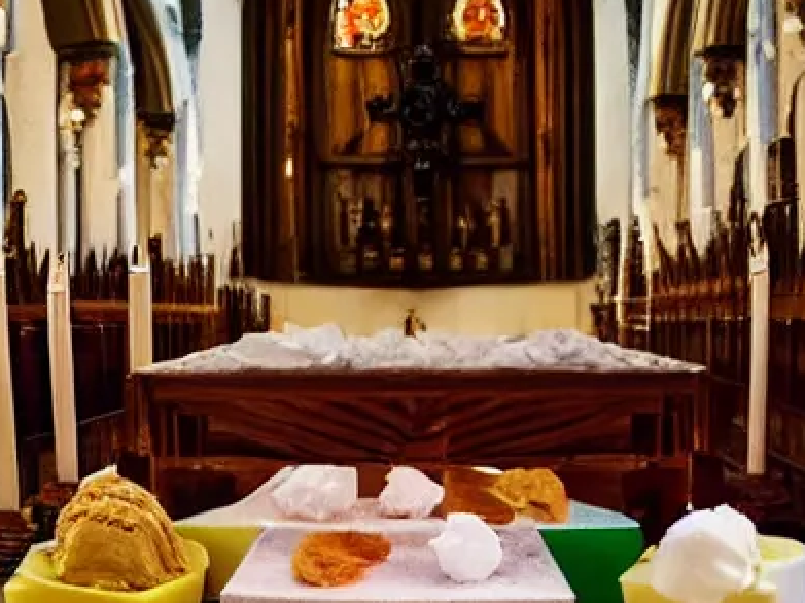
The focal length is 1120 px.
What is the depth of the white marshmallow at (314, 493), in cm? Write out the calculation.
Edges: (271, 493), (358, 493)
Actual size ≈ 11.9 cm
Size in pixels = 358 - 271 = 87 px
Depth = focal length · actual size / size in pixels = 1120 · 11.9 / 87 = 153.2 cm
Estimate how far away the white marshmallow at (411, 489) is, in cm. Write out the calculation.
Edges: (379, 494), (444, 494)
Actual size ≈ 9.0 cm
Size in pixels = 444 - 379 = 65 px
Depth = focal length · actual size / size in pixels = 1120 · 9.0 / 65 = 155.1 cm
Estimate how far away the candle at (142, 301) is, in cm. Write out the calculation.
Edges: (139, 248), (141, 368)
Actual size ≈ 30.2 cm
Size in pixels = √((141 - 139)² + (368 - 248)²) = 120 px
Depth = focal length · actual size / size in pixels = 1120 · 30.2 / 120 = 281.9 cm
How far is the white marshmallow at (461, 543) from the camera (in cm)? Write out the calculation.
Edges: (429, 545), (501, 545)
Actual size ≈ 7.3 cm
Size in pixels = 501 - 429 = 72 px
Depth = focal length · actual size / size in pixels = 1120 · 7.3 / 72 = 113.6 cm
